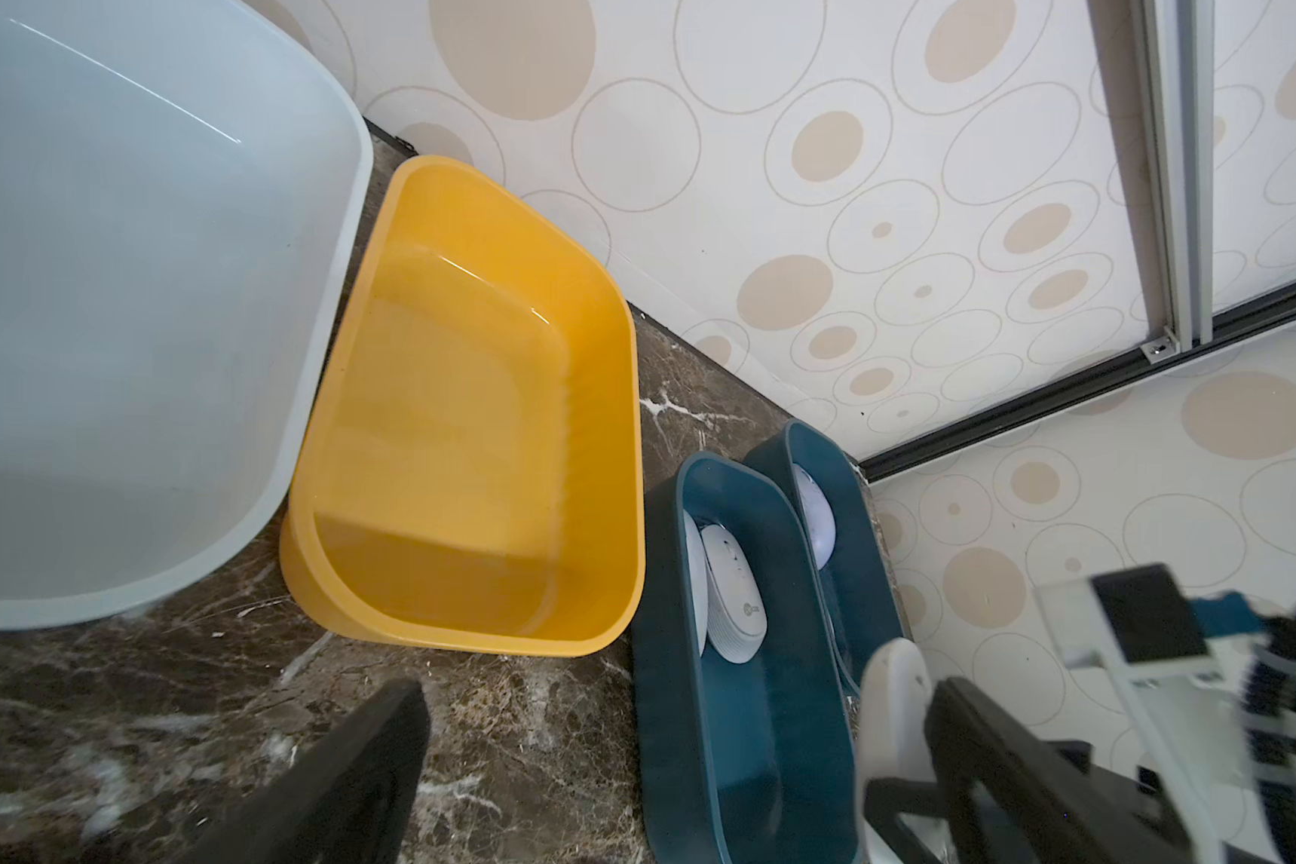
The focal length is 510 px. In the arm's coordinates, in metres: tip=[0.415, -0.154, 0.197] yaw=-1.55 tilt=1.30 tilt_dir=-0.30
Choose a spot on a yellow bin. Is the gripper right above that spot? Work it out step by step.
Yellow bin: pixel (465, 525)
Where the gripper would land: (310, 783)
Error right in the image: about 0.028 m
Error up in the image: about 0.109 m
Image right, in the arm's axes = (cos(yaw), sin(yaw)) = (cos(-1.55), sin(-1.55)) = (0.021, -1.000)
Image up, in the arm's axes = (-sin(yaw), cos(yaw)) = (1.000, 0.021)
Move = error right * image right + error up * image up = 0.028 * (0.021, -1.000) + 0.109 * (1.000, 0.021) = (0.110, -0.026) m
Target = tip + move = (0.415, -0.154) + (0.110, -0.026) = (0.525, -0.180) m
Length of the move = sqrt(0.110^2 + (-0.026)^2) = 0.113 m
Lined up (within 0.02 m)? 0.113 >= 0.02, so no
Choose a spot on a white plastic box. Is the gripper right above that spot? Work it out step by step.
White plastic box: pixel (163, 151)
Where the gripper would land: (310, 783)
Error right in the image: about -0.155 m
Error up in the image: about 0.219 m
Image right, in the arm's axes = (cos(yaw), sin(yaw)) = (cos(-1.55), sin(-1.55)) = (0.021, -1.000)
Image up, in the arm's axes = (-sin(yaw), cos(yaw)) = (1.000, 0.021)
Move = error right * image right + error up * image up = -0.155 * (0.021, -1.000) + 0.219 * (1.000, 0.021) = (0.216, 0.160) m
Target = tip + move = (0.415, -0.154) + (0.216, 0.160) = (0.631, 0.006) m
Length of the move = sqrt(0.216^2 + 0.160^2) = 0.269 m
Lined up (within 0.02 m)? 0.269 >= 0.02, so no
